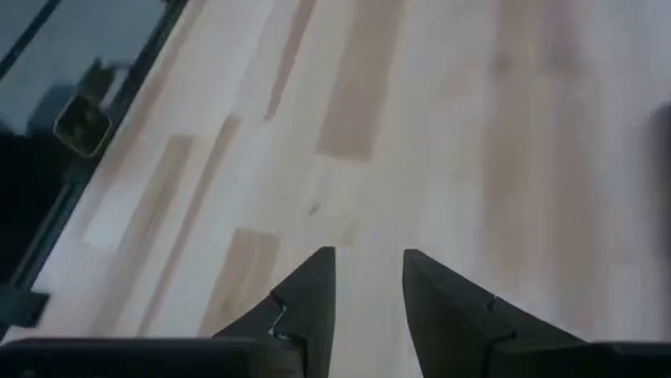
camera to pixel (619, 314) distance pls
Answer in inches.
Estimated at 9 in.
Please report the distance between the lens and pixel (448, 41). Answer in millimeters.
354 mm from the camera.
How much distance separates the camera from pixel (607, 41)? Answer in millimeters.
337 mm, roughly.
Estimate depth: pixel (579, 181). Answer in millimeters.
Around 281 mm.
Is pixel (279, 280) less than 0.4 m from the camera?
Yes
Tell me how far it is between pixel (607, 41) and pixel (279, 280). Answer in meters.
My estimate is 0.35 m.
